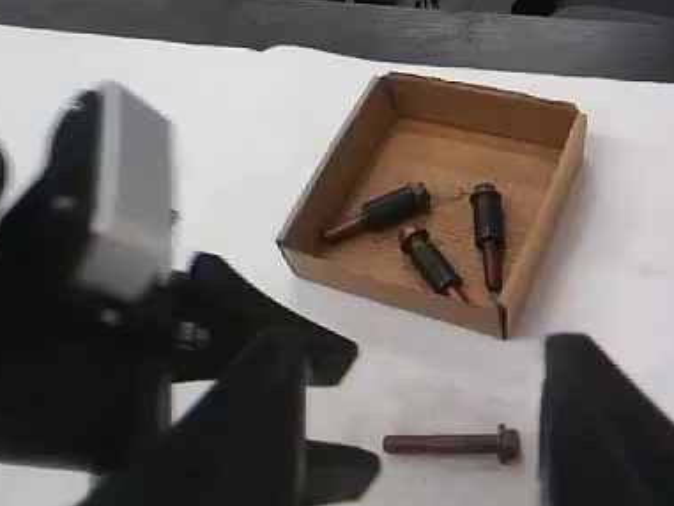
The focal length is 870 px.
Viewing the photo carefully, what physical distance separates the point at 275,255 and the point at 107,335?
12.07 inches

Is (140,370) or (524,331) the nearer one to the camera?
(140,370)

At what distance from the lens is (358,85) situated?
0.658m

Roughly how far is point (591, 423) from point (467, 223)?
1.545 ft

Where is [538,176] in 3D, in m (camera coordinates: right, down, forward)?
(0.134, -0.050, 0.566)

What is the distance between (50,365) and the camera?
27.7cm

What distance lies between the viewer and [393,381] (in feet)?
1.688

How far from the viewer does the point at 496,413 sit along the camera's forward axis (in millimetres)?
487

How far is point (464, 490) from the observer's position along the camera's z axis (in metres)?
0.469

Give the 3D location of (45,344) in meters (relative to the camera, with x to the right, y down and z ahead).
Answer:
(-0.086, 0.026, 0.277)

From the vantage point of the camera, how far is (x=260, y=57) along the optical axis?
0.704 metres

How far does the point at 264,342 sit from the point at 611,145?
501mm

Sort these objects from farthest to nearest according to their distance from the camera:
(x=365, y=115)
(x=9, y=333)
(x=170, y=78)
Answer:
(x=170, y=78) > (x=365, y=115) > (x=9, y=333)

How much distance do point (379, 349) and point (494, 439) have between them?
3.71 inches

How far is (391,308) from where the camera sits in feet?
1.777

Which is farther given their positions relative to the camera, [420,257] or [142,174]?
[420,257]

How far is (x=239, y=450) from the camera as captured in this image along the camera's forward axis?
0.088 m

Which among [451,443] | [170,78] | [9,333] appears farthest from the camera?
[170,78]

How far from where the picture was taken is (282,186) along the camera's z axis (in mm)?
620

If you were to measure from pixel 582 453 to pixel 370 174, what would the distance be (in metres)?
0.512

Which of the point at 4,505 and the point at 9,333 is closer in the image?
the point at 9,333

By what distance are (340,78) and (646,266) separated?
11.08 inches

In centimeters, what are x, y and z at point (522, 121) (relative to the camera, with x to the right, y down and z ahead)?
(12.5, -8.8, 57.2)
